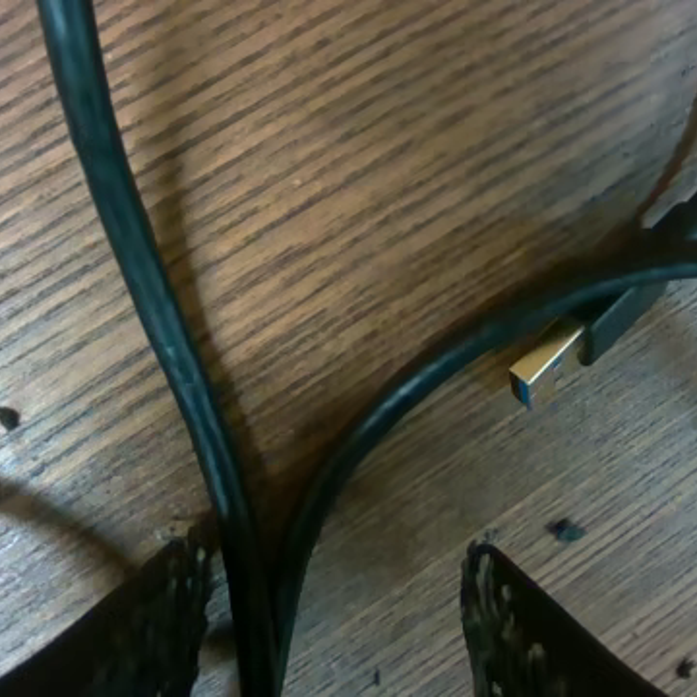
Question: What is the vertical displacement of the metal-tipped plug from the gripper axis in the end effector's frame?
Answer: It's 0.026 m up.

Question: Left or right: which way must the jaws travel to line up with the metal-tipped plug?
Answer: Going by the photo, right.

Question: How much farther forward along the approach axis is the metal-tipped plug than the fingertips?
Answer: About 0.020 m along the axis.

